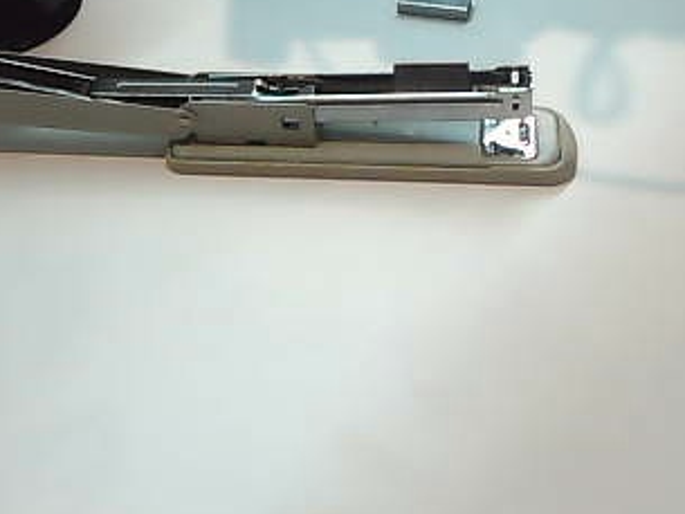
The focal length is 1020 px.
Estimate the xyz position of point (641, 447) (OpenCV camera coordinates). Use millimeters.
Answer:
(92, 59, 316)

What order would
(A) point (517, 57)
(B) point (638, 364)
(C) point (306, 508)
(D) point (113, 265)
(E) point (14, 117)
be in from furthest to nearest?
(A) point (517, 57) → (E) point (14, 117) → (D) point (113, 265) → (B) point (638, 364) → (C) point (306, 508)

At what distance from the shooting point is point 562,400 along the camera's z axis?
32.8 cm

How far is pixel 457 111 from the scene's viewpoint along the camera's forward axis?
14.99 inches

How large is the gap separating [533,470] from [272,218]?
0.447 ft

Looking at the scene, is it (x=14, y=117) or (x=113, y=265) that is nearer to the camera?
(x=113, y=265)

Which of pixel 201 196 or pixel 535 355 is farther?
pixel 201 196

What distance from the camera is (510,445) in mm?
319

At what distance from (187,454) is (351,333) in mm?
66

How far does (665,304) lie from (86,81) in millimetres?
232

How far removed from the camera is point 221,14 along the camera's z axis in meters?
0.472

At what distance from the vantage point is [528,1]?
1.534 feet

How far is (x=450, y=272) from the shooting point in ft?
1.196

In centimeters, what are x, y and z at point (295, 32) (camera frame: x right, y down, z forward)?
(-2.2, -10.3, 46.0)

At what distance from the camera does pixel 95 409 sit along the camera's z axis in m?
0.337

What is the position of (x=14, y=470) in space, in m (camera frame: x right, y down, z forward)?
(-0.099, 0.064, 0.325)

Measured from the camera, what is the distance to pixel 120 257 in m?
0.378

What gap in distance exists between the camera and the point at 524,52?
443 millimetres

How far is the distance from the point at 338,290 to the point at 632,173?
126 millimetres

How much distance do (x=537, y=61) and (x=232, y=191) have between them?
0.148 metres

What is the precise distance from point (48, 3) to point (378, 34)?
151 millimetres

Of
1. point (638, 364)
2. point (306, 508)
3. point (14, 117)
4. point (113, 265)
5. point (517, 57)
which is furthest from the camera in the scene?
point (517, 57)

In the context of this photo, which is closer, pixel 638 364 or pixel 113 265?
pixel 638 364
